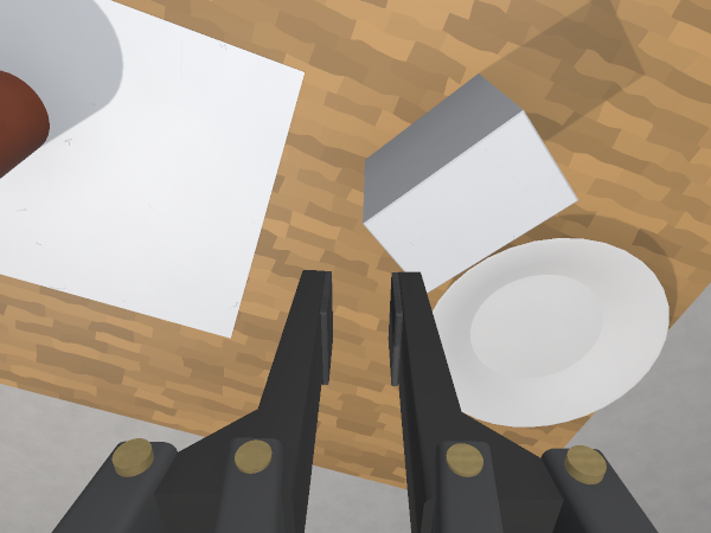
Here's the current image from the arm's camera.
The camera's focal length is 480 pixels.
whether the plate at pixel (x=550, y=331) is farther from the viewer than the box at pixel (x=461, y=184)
Yes.
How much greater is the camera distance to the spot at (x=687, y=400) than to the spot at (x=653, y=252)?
About 90.8 centimetres.
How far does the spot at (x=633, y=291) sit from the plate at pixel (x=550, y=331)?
About 6.6 centimetres.
